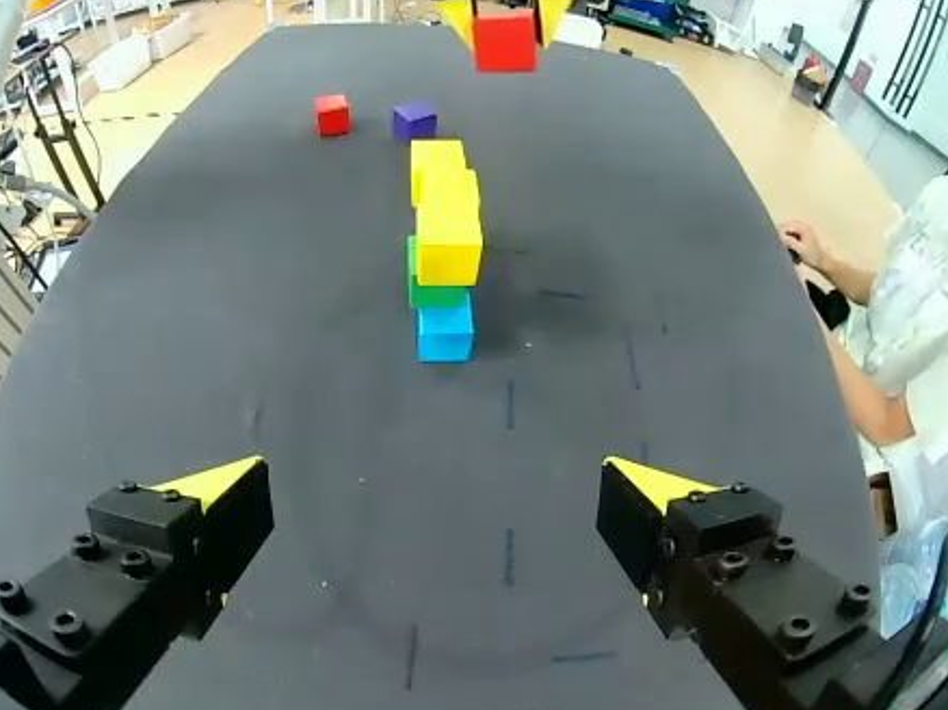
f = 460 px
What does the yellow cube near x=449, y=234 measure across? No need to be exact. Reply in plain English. The width across the yellow cube near x=449, y=234 works out to 31 millimetres.
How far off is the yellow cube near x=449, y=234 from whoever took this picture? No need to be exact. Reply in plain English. From where the picture was taken, the yellow cube near x=449, y=234 is about 214 millimetres away.
